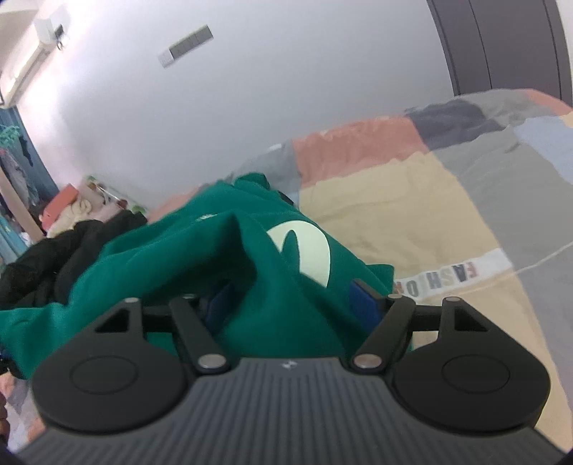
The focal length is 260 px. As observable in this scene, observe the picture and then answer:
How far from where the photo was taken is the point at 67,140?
1533 millimetres

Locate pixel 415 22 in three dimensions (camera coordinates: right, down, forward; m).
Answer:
(0.723, -1.183, 1.101)

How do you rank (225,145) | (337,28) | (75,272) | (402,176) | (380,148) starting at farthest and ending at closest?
(225,145), (337,28), (75,272), (380,148), (402,176)

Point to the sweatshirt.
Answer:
[271, 307]

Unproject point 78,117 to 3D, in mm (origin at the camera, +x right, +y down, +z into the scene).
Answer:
(-1599, -818, 1431)

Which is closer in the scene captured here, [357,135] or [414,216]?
[414,216]

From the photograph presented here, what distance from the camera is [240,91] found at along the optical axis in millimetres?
1414

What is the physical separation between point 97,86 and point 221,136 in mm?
1034

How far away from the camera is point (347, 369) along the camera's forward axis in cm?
5.6

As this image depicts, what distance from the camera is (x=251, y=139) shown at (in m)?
1.59

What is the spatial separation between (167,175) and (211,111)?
0.58m

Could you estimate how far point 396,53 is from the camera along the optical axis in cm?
123.7

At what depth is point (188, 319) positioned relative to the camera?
7.7cm

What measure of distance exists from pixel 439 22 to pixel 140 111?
1983mm

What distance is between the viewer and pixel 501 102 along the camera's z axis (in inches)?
16.04

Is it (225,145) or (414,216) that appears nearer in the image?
(414,216)

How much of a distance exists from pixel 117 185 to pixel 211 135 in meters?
0.92

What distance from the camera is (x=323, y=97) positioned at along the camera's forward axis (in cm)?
142.9
